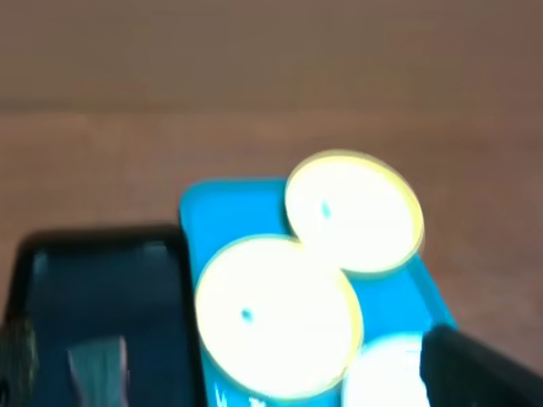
Operator: Please identify which of pixel (288, 378) and pixel (520, 297) is nearest the camera.
Robot: That would be pixel (288, 378).
Operator: Pixel (153, 396) — depth?
Robot: That's 37.7 centimeters.
Operator: How far does pixel (520, 297) sit from pixel (425, 314)?
Robot: Approximately 14.8 centimeters.
Operator: what is distance between pixel (316, 395) and pixel (288, 378)
Robot: It comes to 3.2 centimeters.
Operator: in the picture how much farther away pixel (425, 314) is than pixel (316, 395)
Robot: By about 9.2 centimeters.
Operator: Of pixel (287, 375) and pixel (97, 134), is the latter farther from the camera?
Robot: yes
Operator: What is the Euclidean distance between pixel (287, 375) and pixel (97, 134)?
Robot: Close to 44.3 centimeters.
